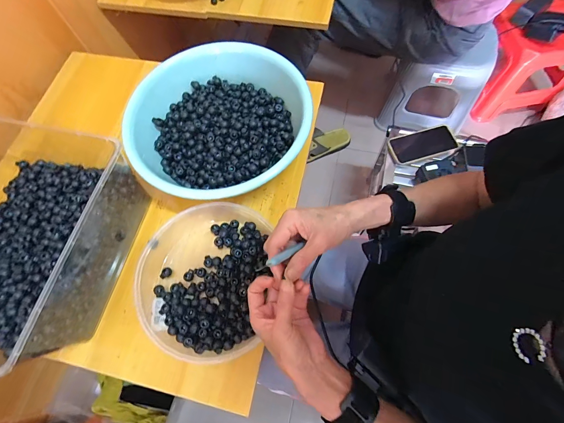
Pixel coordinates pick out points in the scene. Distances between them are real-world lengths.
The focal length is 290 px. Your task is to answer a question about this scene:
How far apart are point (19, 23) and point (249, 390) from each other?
0.843m

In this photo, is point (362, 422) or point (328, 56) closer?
point (362, 422)

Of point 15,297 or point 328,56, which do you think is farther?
point 328,56

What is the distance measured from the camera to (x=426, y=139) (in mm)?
732

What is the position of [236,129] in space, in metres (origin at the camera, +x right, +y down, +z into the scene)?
(-0.079, -0.141, 0.499)

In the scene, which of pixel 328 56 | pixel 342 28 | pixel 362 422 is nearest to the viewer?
pixel 362 422

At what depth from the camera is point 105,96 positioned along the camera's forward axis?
26.64 inches

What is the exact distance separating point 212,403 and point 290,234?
270 mm

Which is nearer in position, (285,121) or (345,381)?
(345,381)

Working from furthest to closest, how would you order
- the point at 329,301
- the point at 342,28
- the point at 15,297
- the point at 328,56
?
1. the point at 328,56
2. the point at 342,28
3. the point at 329,301
4. the point at 15,297

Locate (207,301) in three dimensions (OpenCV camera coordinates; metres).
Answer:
(-0.112, 0.136, 0.438)

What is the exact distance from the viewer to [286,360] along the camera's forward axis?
0.302 m

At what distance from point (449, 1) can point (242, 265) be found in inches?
30.09

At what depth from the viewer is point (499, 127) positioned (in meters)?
1.093

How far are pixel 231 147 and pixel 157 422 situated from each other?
0.782 metres

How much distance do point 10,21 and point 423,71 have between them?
40.15 inches

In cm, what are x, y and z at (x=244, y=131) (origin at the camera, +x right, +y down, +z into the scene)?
(-6.4, -13.8, 49.7)

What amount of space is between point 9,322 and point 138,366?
17.4 centimetres

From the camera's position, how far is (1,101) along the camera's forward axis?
0.598 m

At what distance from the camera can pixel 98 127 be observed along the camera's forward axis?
0.689m

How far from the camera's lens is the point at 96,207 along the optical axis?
431 millimetres

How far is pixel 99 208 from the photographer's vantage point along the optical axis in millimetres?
431

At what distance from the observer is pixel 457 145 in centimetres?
72.4
